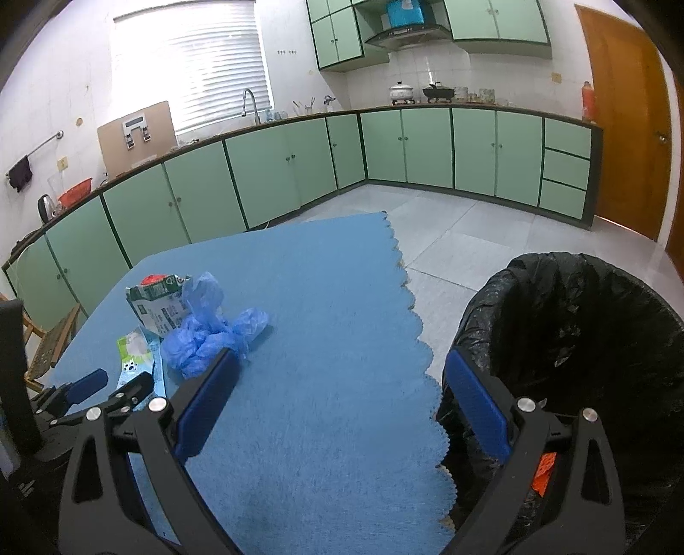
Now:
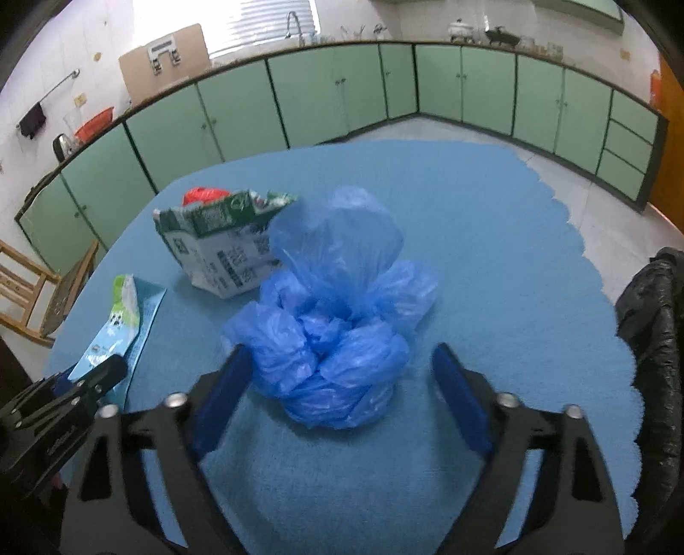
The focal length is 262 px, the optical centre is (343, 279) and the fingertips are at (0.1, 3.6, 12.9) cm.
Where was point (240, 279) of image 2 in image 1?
[174, 324]
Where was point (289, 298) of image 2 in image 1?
[191, 325]
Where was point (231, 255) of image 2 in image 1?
[168, 310]
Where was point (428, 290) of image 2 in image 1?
[261, 322]
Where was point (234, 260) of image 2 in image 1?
[170, 313]
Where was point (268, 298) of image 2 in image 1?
[183, 326]
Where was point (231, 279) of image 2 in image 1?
[169, 325]
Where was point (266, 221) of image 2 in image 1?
[184, 290]
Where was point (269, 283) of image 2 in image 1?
[185, 320]
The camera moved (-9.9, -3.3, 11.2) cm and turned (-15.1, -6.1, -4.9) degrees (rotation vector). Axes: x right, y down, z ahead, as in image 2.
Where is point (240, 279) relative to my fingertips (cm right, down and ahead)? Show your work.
In image 1: (174, 324)
Lens distortion: too large to triangulate
Estimated depth ≈ 16.5 cm
Right of the camera ≈ -6.9 cm
Down from the camera ≈ 0.0 cm
From the fingertips = (right, down, depth) - fingertips = (-6.9, 0.0, 16.5) - (0.1, 3.6, 12.9) = (-7.0, -3.6, 3.6) cm
Is that point where the fingertips would close? no
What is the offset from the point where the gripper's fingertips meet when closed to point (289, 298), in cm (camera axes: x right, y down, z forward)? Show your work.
In image 1: (191, 325)
Lens distortion: too large to triangulate
Estimated depth ≈ 12.3 cm
Right of the camera = (x - centre x) · depth / focal length = (289 - 343) · 12.3 / 262 = -2.5 cm
Down from the camera = (y - centre y) · depth / focal length = (298 - 279) · 12.3 / 262 = 0.9 cm
From the fingertips = (right, down, depth) - fingertips = (-2.5, 0.9, 12.3) - (0.1, 3.6, 12.9) = (-2.6, -2.7, -0.6) cm
Is that point where the fingertips would close? no
